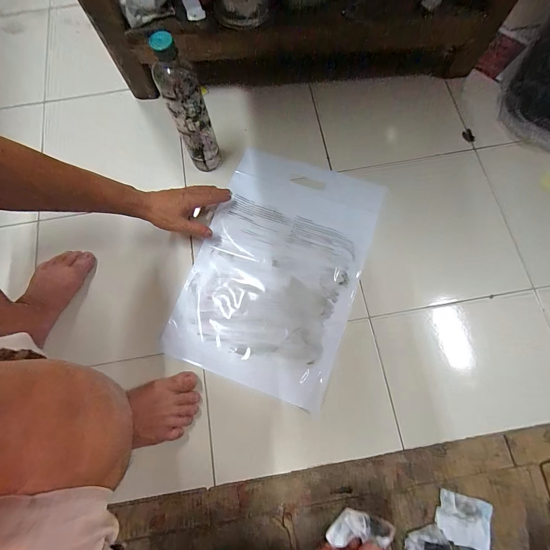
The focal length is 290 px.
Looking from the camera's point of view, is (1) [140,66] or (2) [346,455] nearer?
(2) [346,455]

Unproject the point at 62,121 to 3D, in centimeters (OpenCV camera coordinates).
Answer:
(-55.7, -40.4, 75.6)

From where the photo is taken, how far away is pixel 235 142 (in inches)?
27.17

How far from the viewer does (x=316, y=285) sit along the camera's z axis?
53.3 cm

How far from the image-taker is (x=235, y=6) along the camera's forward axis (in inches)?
21.07

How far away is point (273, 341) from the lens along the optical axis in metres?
0.513

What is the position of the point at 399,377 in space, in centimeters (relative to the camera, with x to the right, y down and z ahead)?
(21.2, 17.4, 49.1)

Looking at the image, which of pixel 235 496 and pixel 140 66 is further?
pixel 140 66

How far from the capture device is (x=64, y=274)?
0.540 m

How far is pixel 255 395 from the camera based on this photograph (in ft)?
1.593

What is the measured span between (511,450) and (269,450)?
0.384 metres

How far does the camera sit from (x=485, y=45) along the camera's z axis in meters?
0.596

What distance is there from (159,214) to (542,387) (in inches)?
27.90

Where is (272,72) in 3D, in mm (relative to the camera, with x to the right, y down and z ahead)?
(-5, -442, 630)

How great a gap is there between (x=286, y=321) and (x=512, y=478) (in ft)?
1.375

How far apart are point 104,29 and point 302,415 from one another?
782 millimetres

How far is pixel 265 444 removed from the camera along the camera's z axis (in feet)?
1.535

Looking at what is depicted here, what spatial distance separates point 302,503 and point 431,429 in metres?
0.235

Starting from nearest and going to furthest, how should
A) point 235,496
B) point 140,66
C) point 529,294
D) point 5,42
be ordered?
point 235,496 → point 529,294 → point 140,66 → point 5,42

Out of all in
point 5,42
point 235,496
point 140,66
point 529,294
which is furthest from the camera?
point 5,42

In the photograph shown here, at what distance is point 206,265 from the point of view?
0.553 meters

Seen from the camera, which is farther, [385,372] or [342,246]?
[342,246]

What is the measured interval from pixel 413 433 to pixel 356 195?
44.4 cm
